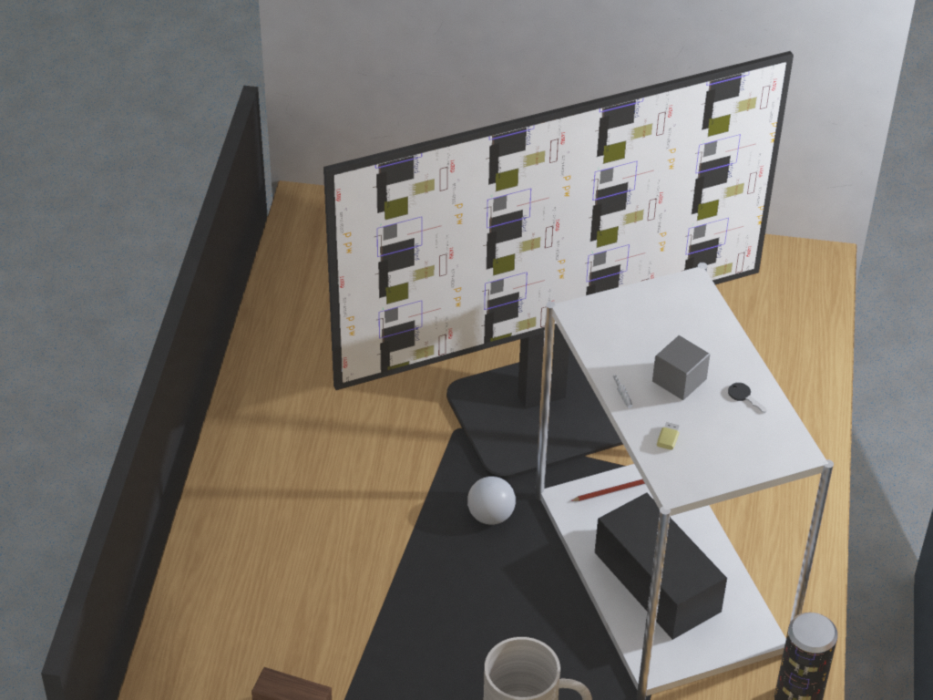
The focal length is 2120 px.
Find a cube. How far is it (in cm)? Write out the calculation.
Position in the image: (681, 367)
Opposite edges: (667, 389), (694, 344)
Apparent size = √((694 - 667)² + (389 - 344)²) = 52 px
True size ≈ 5.5 cm
Distance from the camera = focal length · true size / apparent size = 2120 · 5.5 / 52 = 224.2 cm
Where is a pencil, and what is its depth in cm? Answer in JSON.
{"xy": [609, 490], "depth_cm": 254.2}
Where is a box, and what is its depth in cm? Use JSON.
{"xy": [682, 571], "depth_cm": 238.5}
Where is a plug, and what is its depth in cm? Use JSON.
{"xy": [668, 436], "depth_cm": 218.1}
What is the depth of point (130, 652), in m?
2.496
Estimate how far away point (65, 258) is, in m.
3.867
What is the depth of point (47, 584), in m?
3.356
